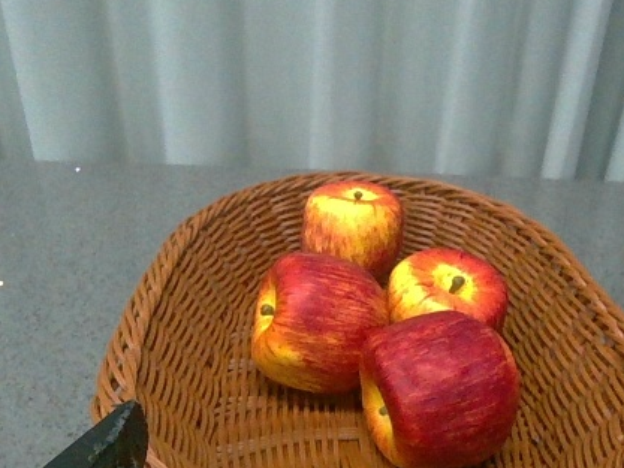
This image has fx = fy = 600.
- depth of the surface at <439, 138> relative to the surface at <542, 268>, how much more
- The depth offset of the surface at <439, 138> relative to the surface at <542, 268> is 32.5 cm.
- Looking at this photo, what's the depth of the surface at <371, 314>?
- Along the camera's viewing axis, the surface at <371, 314> is 28.6 cm out.
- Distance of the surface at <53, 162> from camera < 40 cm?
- nope
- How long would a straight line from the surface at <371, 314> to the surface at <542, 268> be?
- The distance separating the surface at <371, 314> and the surface at <542, 268> is roughly 12.7 cm.
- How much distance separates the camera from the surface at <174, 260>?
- The depth of the surface at <174, 260> is 33.8 cm.
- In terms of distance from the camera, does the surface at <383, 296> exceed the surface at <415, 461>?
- yep
